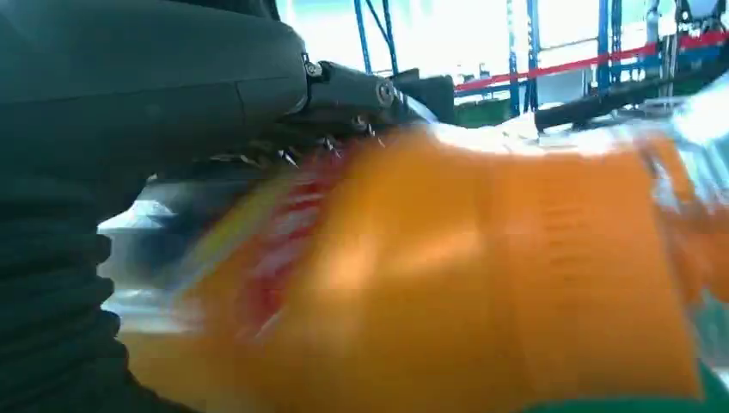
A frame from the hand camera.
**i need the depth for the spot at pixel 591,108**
roughly 723 millimeters

